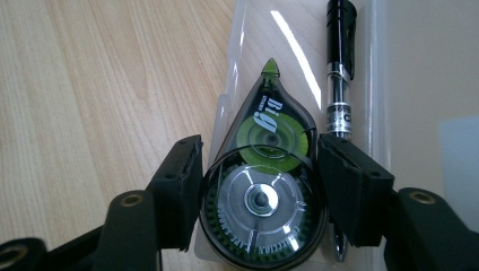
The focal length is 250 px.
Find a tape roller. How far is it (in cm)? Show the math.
Location: (262, 186)
Edge pixels: (222, 146), (325, 199)
Apparent size = sqrt((325 - 222)**2 + (199 - 146)**2) = 116 px
Actual size ~ 4.1 cm
Distance from the camera = focal length * actual size / apparent size = 250 * 4.1 / 116 = 8.8 cm
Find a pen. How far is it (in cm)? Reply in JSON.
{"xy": [340, 73], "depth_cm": 12.9}
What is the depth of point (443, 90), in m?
0.13
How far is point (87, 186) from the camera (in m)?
0.13
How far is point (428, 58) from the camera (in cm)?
14.0
